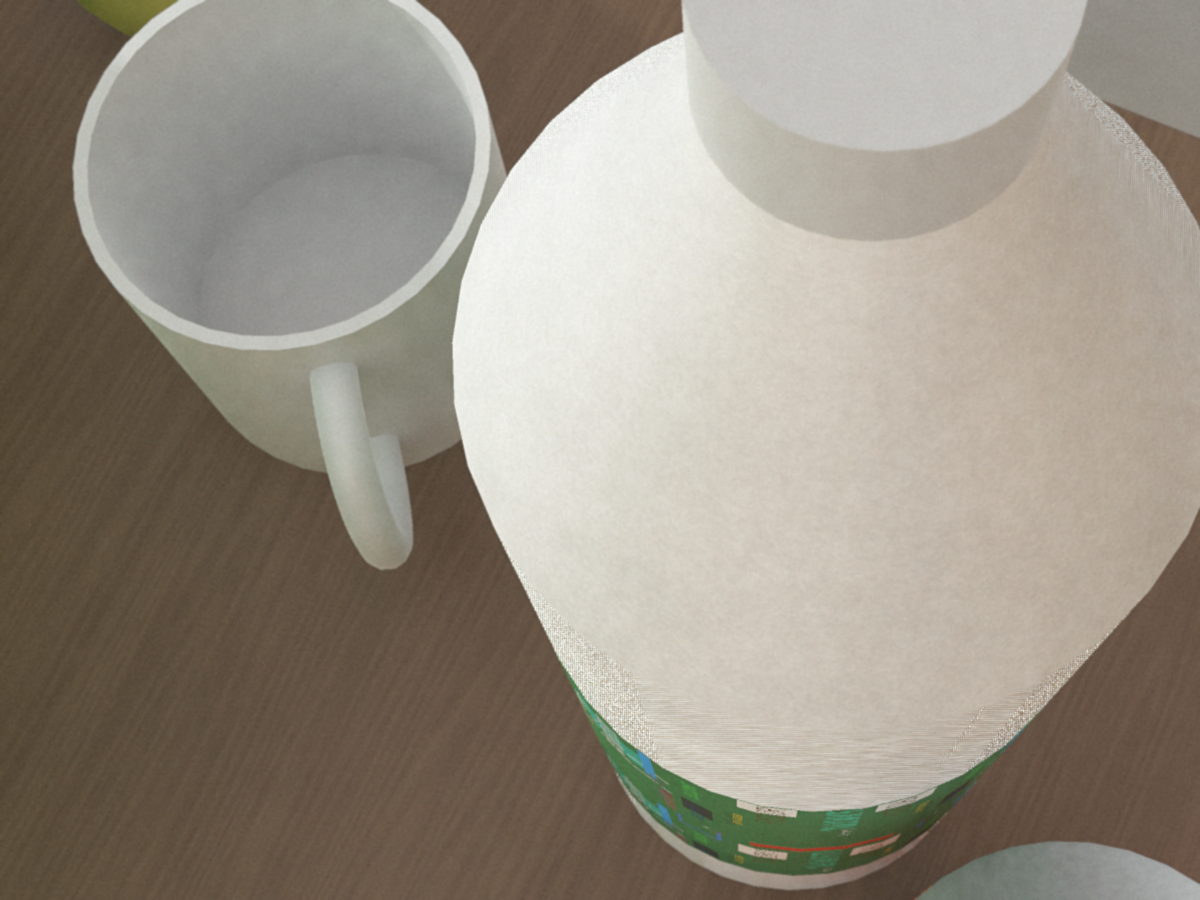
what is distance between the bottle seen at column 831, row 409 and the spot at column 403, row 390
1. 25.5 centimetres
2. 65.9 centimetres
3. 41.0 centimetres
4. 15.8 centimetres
1. 25.5 centimetres

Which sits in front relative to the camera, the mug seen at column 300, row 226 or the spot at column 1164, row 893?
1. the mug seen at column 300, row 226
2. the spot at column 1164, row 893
2. the spot at column 1164, row 893

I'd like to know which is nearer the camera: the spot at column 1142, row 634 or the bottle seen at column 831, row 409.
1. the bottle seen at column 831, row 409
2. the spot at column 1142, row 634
1. the bottle seen at column 831, row 409

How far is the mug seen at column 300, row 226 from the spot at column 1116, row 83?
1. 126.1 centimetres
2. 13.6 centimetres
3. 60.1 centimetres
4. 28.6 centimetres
4. 28.6 centimetres

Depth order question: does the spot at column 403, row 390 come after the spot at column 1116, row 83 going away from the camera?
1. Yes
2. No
2. No

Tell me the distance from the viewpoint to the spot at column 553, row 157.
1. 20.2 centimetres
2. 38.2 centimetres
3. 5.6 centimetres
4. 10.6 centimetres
1. 20.2 centimetres

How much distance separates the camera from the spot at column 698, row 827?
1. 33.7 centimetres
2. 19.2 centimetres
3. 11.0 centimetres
1. 33.7 centimetres

